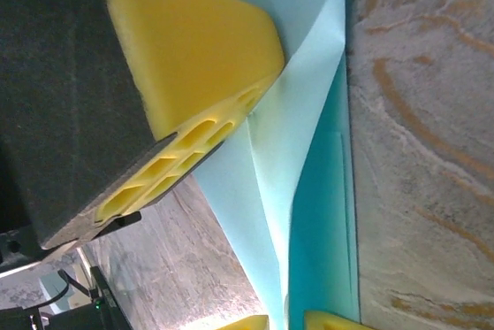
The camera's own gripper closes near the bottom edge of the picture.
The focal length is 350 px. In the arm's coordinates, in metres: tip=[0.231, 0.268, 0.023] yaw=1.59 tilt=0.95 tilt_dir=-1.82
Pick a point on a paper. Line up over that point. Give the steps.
Paper: at (276, 185)
Where the gripper would land: (292, 327)
Offset right in the picture ≈ -0.011 m
Offset up in the picture ≈ 0.037 m
Picture right, in the arm's axes = (cos(yaw), sin(yaw)) = (cos(1.59), sin(1.59)) = (-0.019, 1.000)
Picture up, in the arm's axes = (-sin(yaw), cos(yaw)) = (-1.000, -0.019)
Move = offset right × picture right + offset up × picture up = -0.011 × (-0.019, 1.000) + 0.037 × (-1.000, -0.019) = (-0.037, -0.012) m
New position = tip + move = (0.231, 0.268) + (-0.037, -0.012) = (0.194, 0.256) m
Length of the move = √((-0.037)² + (-0.012)²) = 0.039 m
Lined up before the move (within 0.02 m)? 0.039 ≥ 0.02, so no
